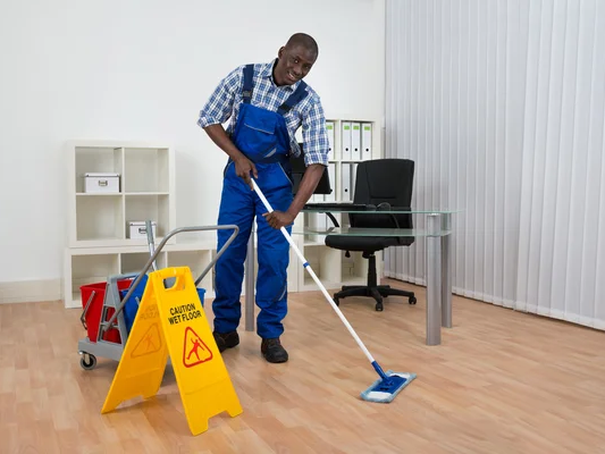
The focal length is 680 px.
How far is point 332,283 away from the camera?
5.24 metres

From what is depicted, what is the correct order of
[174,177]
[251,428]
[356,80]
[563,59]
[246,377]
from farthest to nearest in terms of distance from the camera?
[356,80]
[174,177]
[563,59]
[246,377]
[251,428]

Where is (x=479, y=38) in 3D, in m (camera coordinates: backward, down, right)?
(-4.66, -1.29, 1.21)

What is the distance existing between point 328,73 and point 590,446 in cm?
404

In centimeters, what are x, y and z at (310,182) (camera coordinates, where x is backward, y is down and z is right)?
(-302, -20, 4)

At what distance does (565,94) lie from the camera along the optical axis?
393 centimetres

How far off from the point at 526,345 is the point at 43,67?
3595 millimetres

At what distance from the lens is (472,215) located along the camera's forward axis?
187 inches

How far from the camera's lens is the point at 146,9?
496 centimetres

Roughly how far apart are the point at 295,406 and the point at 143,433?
0.57m

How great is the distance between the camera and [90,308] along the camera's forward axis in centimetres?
304

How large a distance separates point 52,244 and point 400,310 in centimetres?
246

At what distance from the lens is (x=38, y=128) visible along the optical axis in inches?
185

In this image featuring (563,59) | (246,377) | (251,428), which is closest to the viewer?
(251,428)

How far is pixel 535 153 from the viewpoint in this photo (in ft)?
13.7

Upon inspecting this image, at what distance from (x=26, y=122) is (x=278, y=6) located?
2119mm

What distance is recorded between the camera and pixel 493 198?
457 cm

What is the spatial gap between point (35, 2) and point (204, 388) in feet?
11.3

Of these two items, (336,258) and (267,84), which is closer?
(267,84)

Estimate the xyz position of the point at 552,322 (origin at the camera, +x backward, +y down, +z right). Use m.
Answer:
(-4.01, 0.56, 1.46)

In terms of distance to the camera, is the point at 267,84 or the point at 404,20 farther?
the point at 404,20

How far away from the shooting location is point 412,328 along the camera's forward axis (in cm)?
386

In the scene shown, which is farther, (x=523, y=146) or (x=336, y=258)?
(x=336, y=258)
